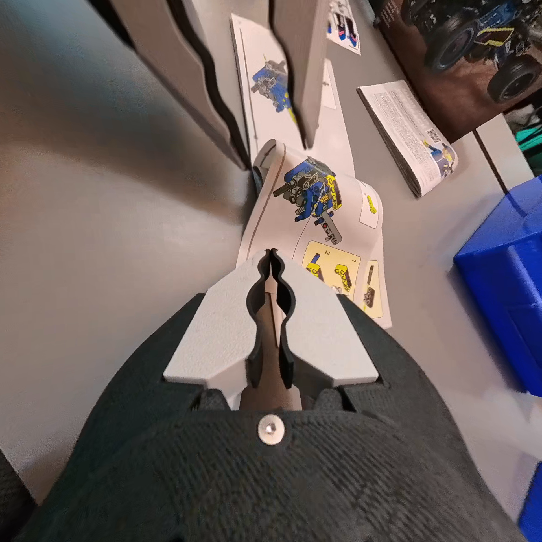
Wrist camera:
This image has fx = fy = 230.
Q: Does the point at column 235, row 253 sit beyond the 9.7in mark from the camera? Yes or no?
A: no
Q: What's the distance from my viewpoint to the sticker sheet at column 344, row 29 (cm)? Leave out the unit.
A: 25.4
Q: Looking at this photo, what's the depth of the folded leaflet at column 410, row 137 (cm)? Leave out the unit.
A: 25.9
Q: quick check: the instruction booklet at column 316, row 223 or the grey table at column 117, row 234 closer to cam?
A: grey table
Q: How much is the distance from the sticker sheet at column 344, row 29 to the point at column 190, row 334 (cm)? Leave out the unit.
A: 35.8
